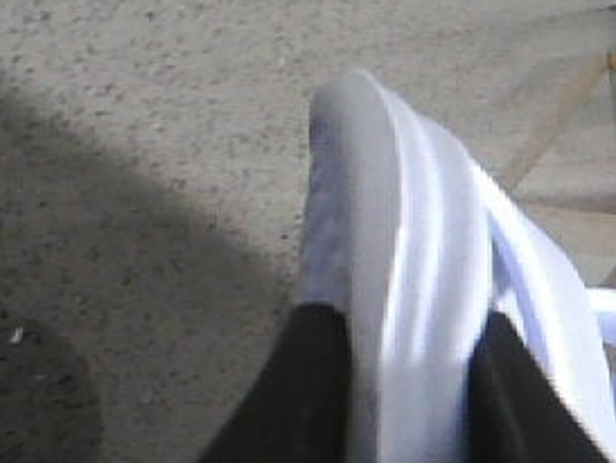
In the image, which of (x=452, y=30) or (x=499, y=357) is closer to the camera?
(x=499, y=357)

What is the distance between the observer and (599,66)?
0.874 metres

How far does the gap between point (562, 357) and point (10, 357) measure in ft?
0.590

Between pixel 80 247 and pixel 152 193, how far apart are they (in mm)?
36

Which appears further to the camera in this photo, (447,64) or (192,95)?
(447,64)

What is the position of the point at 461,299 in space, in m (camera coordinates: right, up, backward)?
(0.014, -0.006, -0.105)

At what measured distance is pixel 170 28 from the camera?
344mm

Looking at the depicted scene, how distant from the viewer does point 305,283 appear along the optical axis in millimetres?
116

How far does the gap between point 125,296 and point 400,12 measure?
0.798ft

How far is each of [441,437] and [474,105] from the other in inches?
20.31

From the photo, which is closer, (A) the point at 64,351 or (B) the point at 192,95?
(A) the point at 64,351

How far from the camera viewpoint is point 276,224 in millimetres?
398

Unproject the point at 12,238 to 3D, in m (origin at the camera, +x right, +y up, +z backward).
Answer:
(-0.071, -0.001, -0.281)

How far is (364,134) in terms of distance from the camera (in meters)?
0.117

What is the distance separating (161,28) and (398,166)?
0.241 meters

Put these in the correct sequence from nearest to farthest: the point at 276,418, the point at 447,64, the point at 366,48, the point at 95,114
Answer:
the point at 276,418
the point at 95,114
the point at 366,48
the point at 447,64

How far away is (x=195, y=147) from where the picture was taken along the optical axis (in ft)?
1.162

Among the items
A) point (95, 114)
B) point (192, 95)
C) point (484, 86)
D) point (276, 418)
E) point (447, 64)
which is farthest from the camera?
point (484, 86)

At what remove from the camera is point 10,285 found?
0.280m

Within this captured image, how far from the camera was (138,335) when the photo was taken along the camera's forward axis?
32.5 cm

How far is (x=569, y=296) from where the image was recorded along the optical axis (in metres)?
0.139

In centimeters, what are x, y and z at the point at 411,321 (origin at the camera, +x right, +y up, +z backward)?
(0.9, -0.8, -10.2)
